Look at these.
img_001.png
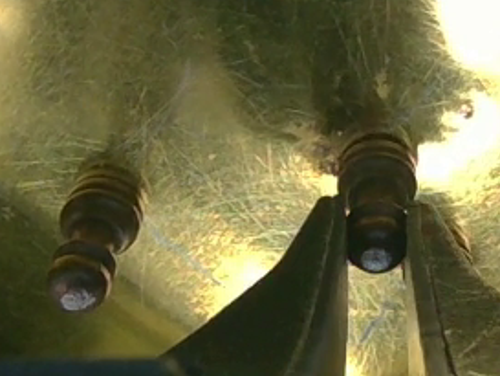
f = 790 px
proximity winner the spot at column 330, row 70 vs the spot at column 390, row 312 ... The spot at column 330, row 70.
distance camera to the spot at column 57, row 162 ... 0.165 m.
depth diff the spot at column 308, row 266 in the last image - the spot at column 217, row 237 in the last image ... -0.066 m.
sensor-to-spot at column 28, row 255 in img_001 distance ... 0.178 m.
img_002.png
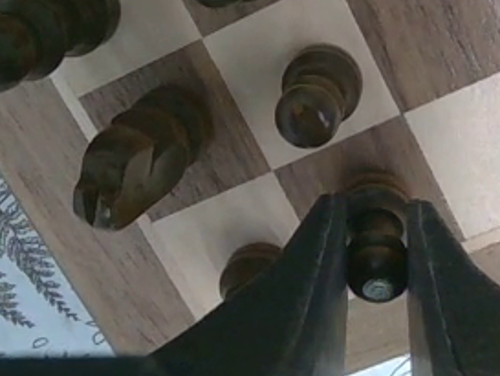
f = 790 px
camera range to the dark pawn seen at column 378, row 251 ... 0.129 m.
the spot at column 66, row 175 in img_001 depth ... 0.166 m.
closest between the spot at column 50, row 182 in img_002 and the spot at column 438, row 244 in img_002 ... The spot at column 438, row 244 in img_002.
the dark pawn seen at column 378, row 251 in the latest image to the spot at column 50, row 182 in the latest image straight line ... 0.081 m.
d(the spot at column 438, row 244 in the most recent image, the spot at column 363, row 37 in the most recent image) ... 0.052 m.
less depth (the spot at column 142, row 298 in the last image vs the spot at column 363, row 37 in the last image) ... The spot at column 363, row 37 in the last image.
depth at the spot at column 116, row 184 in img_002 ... 0.133 m.
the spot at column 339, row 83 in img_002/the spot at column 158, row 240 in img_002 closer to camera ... The spot at column 339, row 83 in img_002.
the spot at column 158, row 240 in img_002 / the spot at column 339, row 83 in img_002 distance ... 0.058 m.
